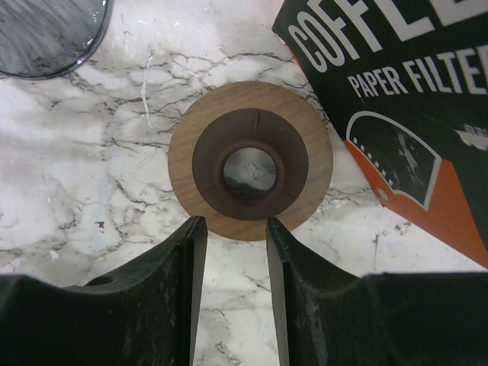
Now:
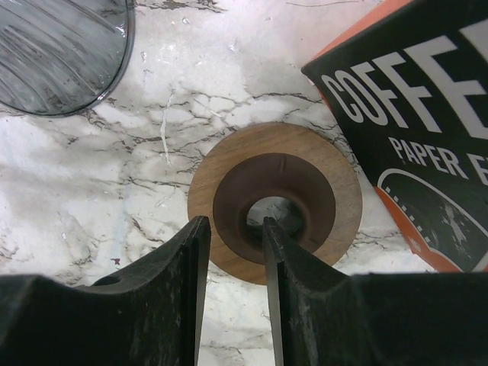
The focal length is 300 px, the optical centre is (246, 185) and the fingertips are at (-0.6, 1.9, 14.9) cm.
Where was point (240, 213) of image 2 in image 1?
[218, 165]
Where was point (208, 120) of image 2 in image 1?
[186, 81]
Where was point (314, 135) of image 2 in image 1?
[286, 90]
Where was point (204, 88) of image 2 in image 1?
[182, 49]
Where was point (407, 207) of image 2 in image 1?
[372, 153]
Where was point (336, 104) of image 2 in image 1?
[304, 57]
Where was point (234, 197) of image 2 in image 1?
[212, 150]
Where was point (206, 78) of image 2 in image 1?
[183, 39]
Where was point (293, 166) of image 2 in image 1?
[266, 121]
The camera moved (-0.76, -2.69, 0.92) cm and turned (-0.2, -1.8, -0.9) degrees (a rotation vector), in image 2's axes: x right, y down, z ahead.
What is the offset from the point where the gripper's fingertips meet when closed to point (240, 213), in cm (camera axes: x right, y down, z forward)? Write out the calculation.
Same point in image 1: (218, 165)
Lens distortion: small
Corrected for the turn = (218, 165) rotated by (0.2, 1.8, 0.9) degrees = (228, 164)
Shift in y = 164 − 213 = -49 px
Pixels from centre = 164 − 185 = -21 px
Depth = (focal length × move down − pixels from centre × move ahead) ÷ shift = (300 × (-2.69) − (-21) × 0.92) ÷ (-49) = (-807 − (-19.32)) ÷ (-49) = -787.68 ÷ (-49) = 16.1 cm
Right of the camera = (x − centre x) × depth ÷ focal length = (240 − 246) × 16.1 ÷ 300 = -0.3 cm
Down from the camera = (y − centre y) × depth ÷ focal length = (213 − 185) × 16.1 ÷ 300 = 1.5 cm
From the fingertips = (right, down, depth) − fingertips = (-0.3, 1.5, 16.1) − (-0.6, 1.9, 14.9) = (0.3, -0.4, 1.2) cm
Between the fingers? maybe
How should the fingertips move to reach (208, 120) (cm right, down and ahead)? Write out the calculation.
Same point in image 1: (186, 81)
Lens distortion: small
Corrected for the turn = (186, 81) rotated by (0.2, 1.8, 0.9) degrees = (197, 80)
Shift in y = 80 − 120 = -40 px
Pixels from centre = 80 − 185 = -105 px
Depth = (focal length × move down − pixels from centre × move ahead) ÷ shift = (300 × (-2.69) − (-105) × 0.92) ÷ (-40) = (-807 − (-96.6)) ÷ (-40) = -710.4 ÷ (-40) = 17.8 cm
Right of the camera = (x − centre x) × depth ÷ focal length = (208 − 246) × 17.8 ÷ 300 = -2.3 cm
Down from the camera = (y − centre y) × depth ÷ focal length = (120 − 185) × 17.8 ÷ 300 = -3.9 cm
From the fingertips = (right, down, depth) − fingertips = (-2.3, -3.9, 17.8) − (-0.6, 1.9, 14.9) = (-1.7, -5.8, 2.9) cm
Between the fingers? no
